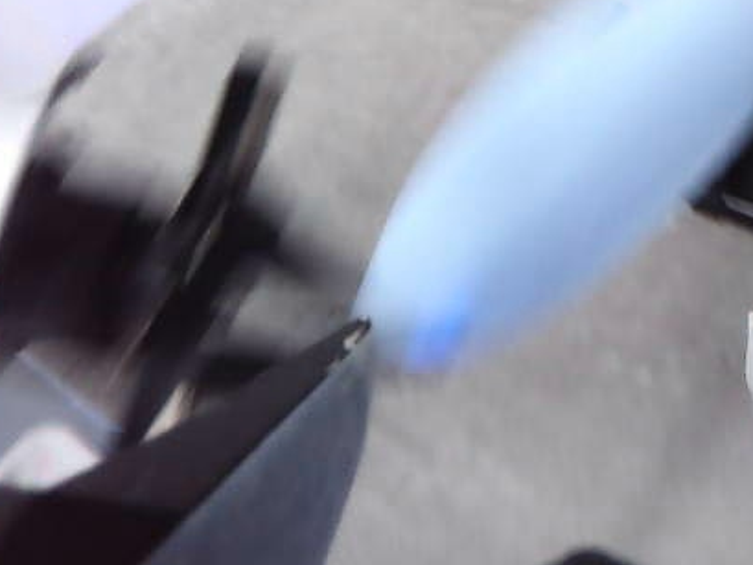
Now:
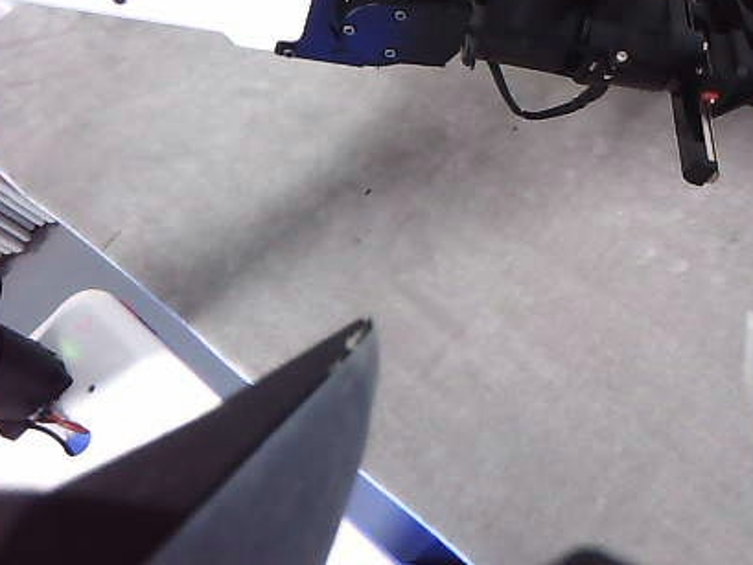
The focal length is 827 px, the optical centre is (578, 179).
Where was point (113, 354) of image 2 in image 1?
hidden
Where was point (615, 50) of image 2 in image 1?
moved
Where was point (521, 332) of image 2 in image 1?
[489, 451]
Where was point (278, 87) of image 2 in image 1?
hidden
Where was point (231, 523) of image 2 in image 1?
on the gripper
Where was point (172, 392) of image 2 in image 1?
hidden
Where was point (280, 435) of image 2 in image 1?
on the gripper
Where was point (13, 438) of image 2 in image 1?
out of view
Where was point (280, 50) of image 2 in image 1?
moved
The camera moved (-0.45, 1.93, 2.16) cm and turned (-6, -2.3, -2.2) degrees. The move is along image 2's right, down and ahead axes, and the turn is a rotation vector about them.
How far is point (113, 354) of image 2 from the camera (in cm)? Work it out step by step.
In image 1: hidden, so can't triangulate
Estimated depth: about 60.2 cm
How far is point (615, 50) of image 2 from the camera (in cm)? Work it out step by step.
In image 1: it moved, so can't triangulate
Estimated depth: about 39.3 cm
